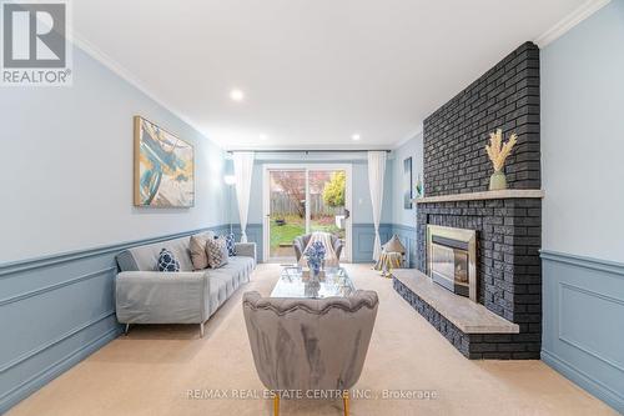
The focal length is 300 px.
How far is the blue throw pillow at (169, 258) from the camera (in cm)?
326.4
